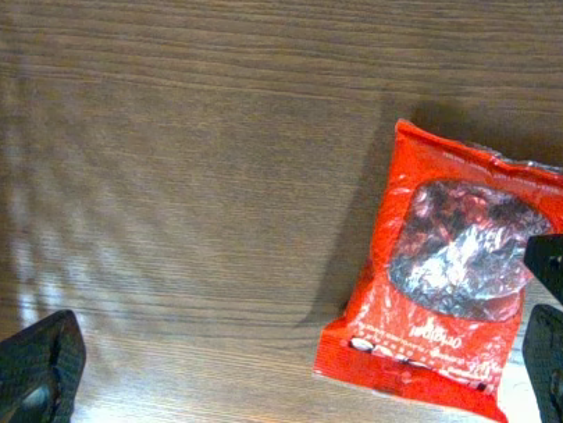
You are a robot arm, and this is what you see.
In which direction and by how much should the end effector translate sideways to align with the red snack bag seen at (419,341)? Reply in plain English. To be in line with the red snack bag seen at (419,341), the fingertips should slide 66 millimeters to the right.
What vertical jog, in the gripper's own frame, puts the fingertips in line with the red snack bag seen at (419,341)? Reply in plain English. The gripper's vertical error to the red snack bag seen at (419,341), expressed in its own frame, is 132 millimeters down.
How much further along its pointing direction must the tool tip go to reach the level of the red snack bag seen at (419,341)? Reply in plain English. The forward distance from the fingertips along the tool axis to the red snack bag seen at (419,341) is 122 millimeters.
